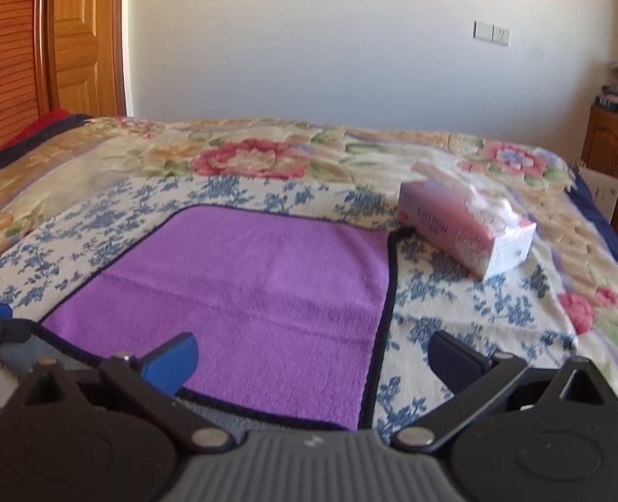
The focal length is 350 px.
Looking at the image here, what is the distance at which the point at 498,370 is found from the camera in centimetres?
7.7

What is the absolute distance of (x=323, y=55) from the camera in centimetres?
144.8

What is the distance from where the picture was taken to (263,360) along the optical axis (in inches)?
9.52

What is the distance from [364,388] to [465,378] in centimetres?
13.7

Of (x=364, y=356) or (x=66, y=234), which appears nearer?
(x=364, y=356)

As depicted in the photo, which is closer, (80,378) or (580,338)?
(80,378)

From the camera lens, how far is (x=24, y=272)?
0.314 metres

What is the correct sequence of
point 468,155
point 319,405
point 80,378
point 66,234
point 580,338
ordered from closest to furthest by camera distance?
1. point 80,378
2. point 319,405
3. point 580,338
4. point 66,234
5. point 468,155

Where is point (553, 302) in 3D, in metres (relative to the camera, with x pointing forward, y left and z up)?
(0.296, -0.253, -0.053)

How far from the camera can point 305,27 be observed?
139.0 cm

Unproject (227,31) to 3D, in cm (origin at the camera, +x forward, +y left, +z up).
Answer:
(146.8, 41.3, 109.8)

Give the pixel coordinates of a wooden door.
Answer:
[82,28]

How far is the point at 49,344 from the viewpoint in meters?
0.208

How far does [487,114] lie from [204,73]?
1.436 m

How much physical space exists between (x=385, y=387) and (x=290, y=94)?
1.615 meters

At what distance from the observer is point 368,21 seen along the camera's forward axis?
1.314 m

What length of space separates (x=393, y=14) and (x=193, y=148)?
1.145 meters

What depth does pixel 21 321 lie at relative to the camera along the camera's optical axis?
21.1 cm
